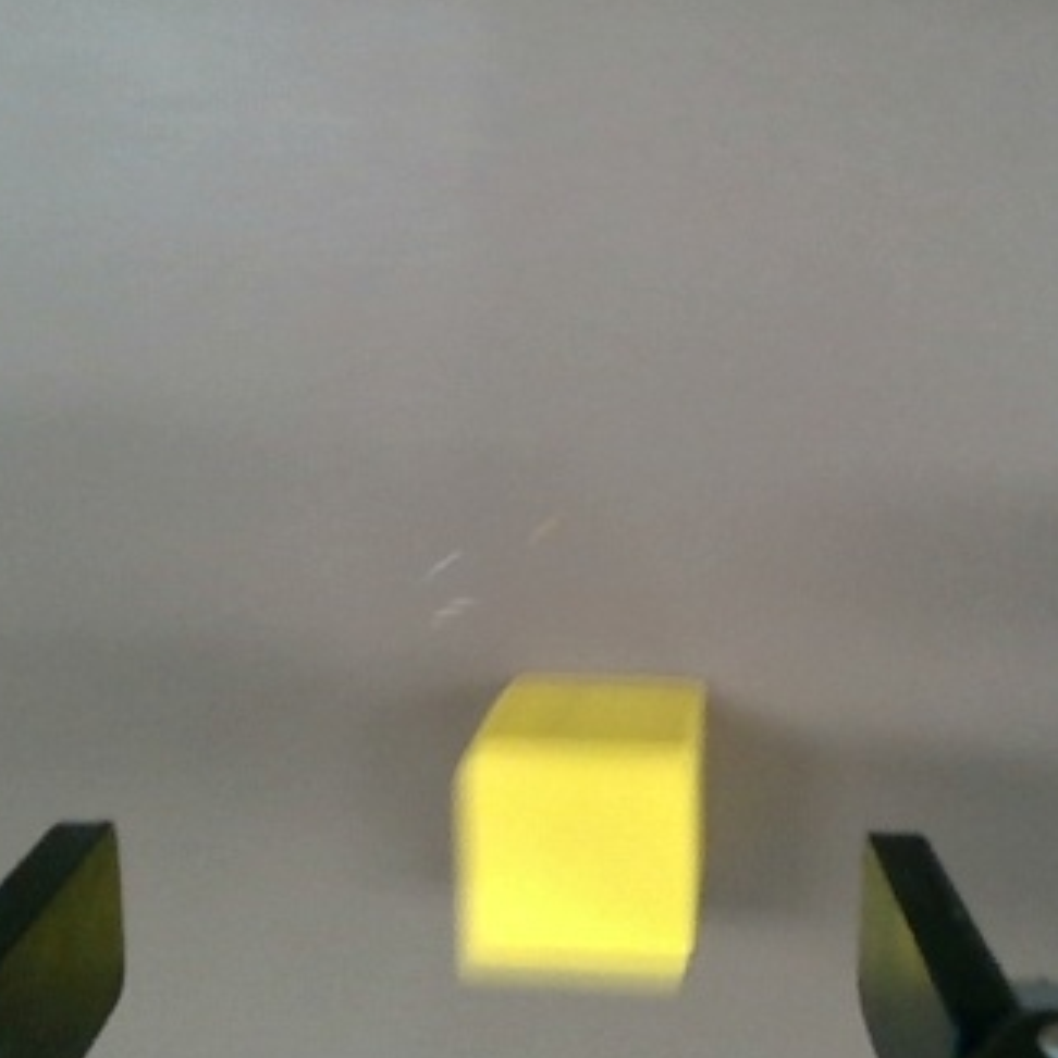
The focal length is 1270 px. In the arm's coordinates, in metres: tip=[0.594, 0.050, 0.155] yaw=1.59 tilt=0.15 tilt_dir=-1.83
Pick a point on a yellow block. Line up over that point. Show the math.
Yellow block: at (582, 765)
Where the gripper would land: (625, 594)
Error right in the image ≈ -0.004 m
Error up in the image ≈ -0.025 m
Image right, in the arm's axes = (cos(yaw), sin(yaw)) = (cos(1.59), sin(1.59)) = (-0.019, 1.000)
Image up, in the arm's axes = (-sin(yaw), cos(yaw)) = (-1.000, -0.019)
Move = error right × image right + error up × image up = -0.004 × (-0.019, 1.000) + (-0.025) × (-1.000, -0.019) = (0.025, -0.004) m
Goal = tip + move = (0.594, 0.050) + (0.025, -0.004) = (0.619, 0.046) m
Length of the move = √(0.025² + (-0.004)²) = 0.025 m
Lined up to begin with (within 0.02 m)? 0.025 ≥ 0.02, so no
